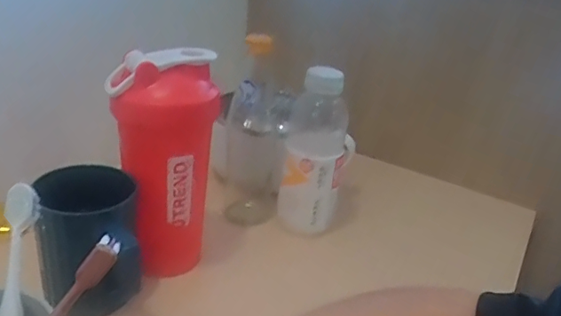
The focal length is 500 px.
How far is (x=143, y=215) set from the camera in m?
0.452

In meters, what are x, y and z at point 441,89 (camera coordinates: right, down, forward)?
(0.201, -0.086, 0.629)

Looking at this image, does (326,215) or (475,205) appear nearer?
(326,215)

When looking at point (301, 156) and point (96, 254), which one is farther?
point (301, 156)

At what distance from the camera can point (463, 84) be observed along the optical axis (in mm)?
582

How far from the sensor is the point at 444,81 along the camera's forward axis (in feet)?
1.990

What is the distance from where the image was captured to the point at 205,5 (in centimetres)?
82.9

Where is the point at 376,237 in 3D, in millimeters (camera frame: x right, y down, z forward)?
(159, 131, 829)

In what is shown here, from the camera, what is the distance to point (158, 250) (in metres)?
0.466

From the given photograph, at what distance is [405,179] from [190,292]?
1.276 feet

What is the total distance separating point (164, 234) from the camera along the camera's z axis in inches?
18.25

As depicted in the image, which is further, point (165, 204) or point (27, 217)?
point (165, 204)

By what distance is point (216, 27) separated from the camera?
2.801ft

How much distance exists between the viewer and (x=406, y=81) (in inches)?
27.30

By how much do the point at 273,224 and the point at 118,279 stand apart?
201mm

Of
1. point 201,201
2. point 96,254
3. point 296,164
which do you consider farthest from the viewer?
point 296,164

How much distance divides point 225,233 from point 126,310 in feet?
0.451

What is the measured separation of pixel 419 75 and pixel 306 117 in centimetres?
20.1

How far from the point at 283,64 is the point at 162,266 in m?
0.456

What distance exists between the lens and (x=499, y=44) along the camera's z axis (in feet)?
1.394

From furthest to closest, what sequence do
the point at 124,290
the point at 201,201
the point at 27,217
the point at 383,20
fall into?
the point at 383,20
the point at 201,201
the point at 124,290
the point at 27,217

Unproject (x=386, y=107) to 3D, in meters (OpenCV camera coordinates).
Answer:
(0.163, -0.077, 0.775)
